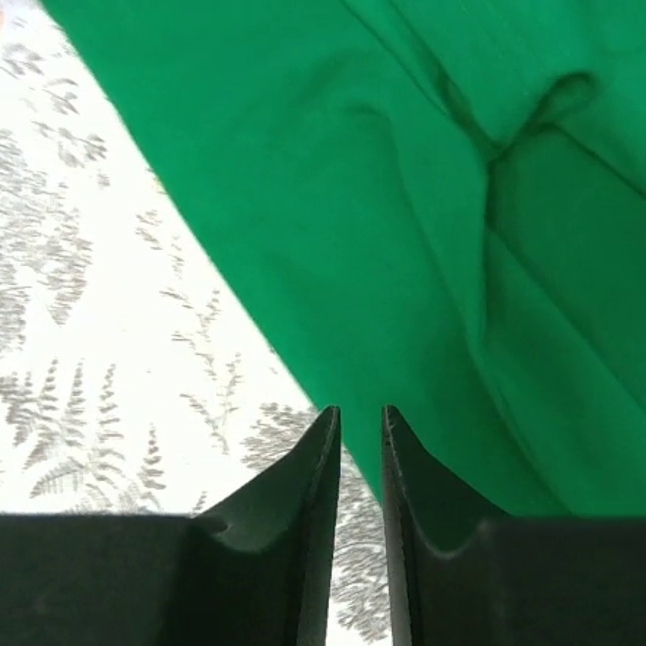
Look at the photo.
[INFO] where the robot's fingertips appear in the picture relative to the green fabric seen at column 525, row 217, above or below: Below
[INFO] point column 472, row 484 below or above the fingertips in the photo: Below
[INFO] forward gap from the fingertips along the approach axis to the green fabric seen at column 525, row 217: 57 mm
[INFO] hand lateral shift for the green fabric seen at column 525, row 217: Right by 49 mm
